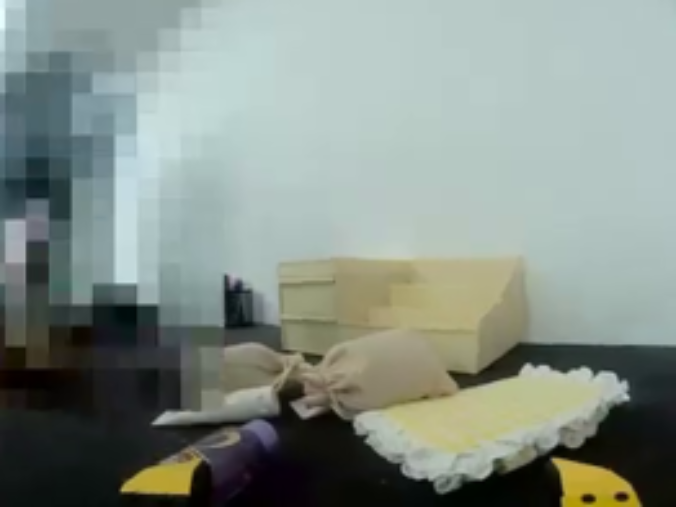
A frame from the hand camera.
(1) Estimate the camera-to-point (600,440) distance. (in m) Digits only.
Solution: 0.177
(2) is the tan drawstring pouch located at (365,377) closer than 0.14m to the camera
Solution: nope
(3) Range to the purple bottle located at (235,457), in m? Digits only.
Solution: 0.168
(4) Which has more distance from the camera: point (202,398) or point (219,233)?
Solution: point (219,233)
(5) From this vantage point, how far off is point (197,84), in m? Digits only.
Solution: 1.376
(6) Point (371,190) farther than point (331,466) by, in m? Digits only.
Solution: 0.559
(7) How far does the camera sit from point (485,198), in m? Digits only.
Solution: 0.600
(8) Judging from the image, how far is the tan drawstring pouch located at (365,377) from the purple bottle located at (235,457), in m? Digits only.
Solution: 0.133
